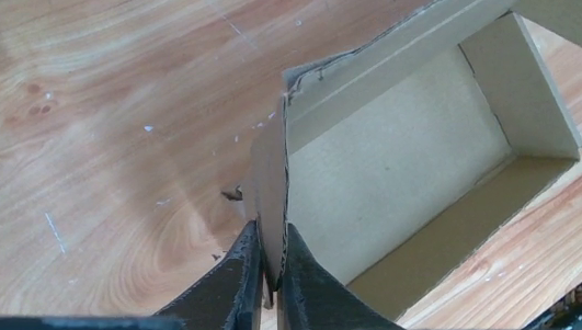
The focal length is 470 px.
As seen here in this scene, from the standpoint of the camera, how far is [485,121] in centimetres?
31.4

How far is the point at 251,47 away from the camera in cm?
26.5

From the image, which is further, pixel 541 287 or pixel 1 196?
pixel 541 287

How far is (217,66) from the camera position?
0.259m

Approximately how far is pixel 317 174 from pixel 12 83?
166 millimetres

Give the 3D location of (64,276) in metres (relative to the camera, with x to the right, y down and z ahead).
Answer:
(-0.116, 0.057, 0.235)

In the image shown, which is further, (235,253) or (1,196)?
(1,196)

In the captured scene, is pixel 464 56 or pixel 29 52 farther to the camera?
pixel 464 56

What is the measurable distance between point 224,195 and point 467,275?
17.1 cm

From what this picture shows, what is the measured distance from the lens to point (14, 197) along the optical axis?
0.748ft

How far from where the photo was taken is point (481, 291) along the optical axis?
0.317 metres

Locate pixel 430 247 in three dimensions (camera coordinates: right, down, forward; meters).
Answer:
(0.082, 0.049, 0.281)

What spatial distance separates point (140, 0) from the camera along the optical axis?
24.6cm

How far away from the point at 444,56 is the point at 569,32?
9.1 cm

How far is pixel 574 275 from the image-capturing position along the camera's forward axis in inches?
13.48

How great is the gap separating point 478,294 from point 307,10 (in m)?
0.213

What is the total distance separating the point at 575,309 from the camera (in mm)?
350

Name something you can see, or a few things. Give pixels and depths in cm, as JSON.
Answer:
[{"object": "box", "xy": [394, 155], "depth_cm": 29.4}]
